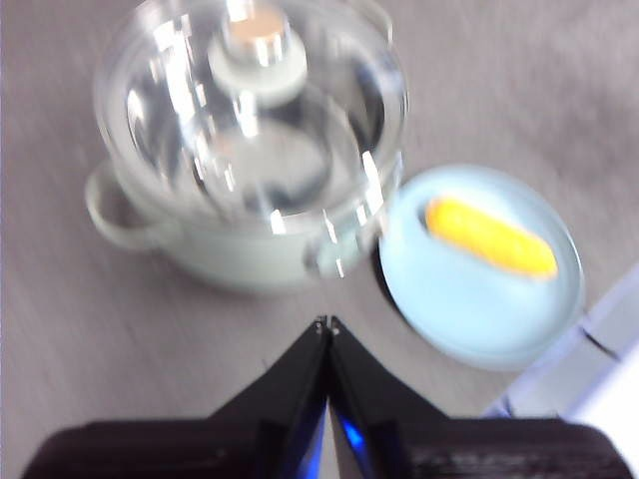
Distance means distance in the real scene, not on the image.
The straight-line distance between pixel (485, 266) and pixel (170, 231) is 30 centimetres.
The camera's distance to pixel (455, 187) comes out to 48 centimetres.
In the comparison between pixel (41, 340) and pixel (338, 325), the closer to the camera is pixel (338, 325).
Measured from the camera, pixel (135, 385) sits behind pixel (170, 231) by 6 centimetres.
Pixel (485, 266) lies at roughly 46 centimetres from the camera.
The z-distance from the camera to pixel (232, 393) is 39 centimetres.
In the real scene, pixel (135, 385) and pixel (455, 187) are separated by 36 centimetres, point to point.
